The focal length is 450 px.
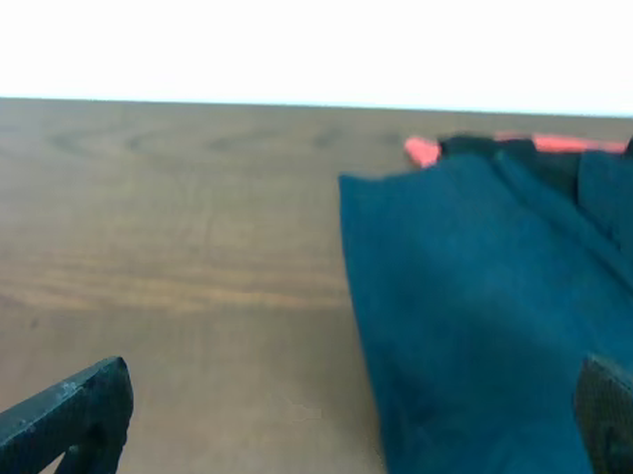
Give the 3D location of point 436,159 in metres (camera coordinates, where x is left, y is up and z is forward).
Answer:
(-0.150, 0.097, 0.553)

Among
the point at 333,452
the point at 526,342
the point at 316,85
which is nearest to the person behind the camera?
the point at 333,452

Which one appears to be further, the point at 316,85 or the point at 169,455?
the point at 316,85

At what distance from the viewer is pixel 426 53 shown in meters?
0.59

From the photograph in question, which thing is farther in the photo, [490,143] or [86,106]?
[86,106]

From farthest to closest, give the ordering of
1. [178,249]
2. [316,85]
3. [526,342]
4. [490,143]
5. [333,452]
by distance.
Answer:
1. [316,85]
2. [490,143]
3. [178,249]
4. [526,342]
5. [333,452]

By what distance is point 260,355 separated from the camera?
39.4 cm

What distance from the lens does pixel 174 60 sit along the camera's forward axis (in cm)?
61.1

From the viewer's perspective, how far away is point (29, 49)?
1.999 ft

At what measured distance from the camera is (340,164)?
22.13 inches

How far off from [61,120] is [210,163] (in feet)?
0.74

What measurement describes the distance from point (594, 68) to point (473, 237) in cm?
35.3

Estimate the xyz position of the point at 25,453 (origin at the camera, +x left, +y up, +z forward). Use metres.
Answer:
(0.041, -0.031, 0.068)

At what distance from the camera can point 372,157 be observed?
571 millimetres

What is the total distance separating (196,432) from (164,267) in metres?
0.17

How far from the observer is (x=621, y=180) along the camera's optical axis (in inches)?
20.11

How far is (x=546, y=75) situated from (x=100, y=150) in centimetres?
60.1

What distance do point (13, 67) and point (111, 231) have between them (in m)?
0.33

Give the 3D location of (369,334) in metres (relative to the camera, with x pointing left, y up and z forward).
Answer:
(-0.048, -0.086, 0.400)

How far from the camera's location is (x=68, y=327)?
0.41 m

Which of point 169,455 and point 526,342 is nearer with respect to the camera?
point 169,455

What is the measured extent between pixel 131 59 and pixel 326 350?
18.66 inches

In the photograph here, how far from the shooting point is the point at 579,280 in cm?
40.9
